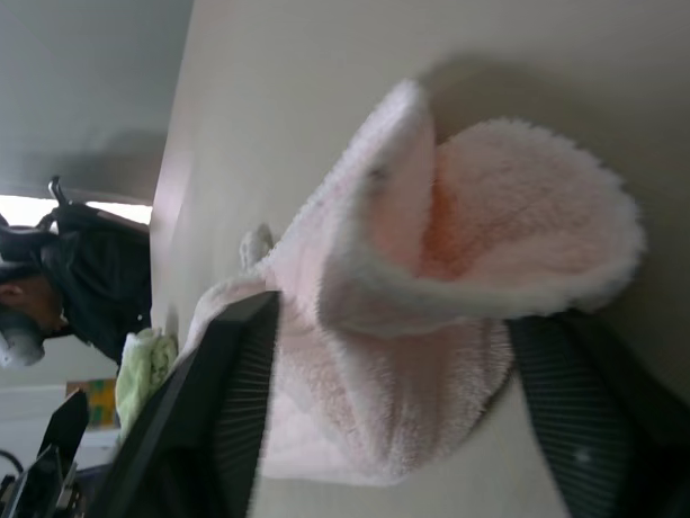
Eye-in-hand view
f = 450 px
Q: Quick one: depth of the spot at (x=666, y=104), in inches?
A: 2.9
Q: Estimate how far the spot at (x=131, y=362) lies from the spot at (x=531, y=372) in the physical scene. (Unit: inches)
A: 21.2
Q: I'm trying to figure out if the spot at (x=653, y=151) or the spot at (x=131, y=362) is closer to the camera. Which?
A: spot at (x=653, y=151)
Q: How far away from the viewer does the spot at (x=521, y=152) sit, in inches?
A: 3.6
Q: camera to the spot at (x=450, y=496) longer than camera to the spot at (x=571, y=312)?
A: Yes
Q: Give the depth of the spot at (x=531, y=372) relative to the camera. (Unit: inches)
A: 3.1
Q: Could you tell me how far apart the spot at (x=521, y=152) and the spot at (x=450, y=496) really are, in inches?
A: 3.1
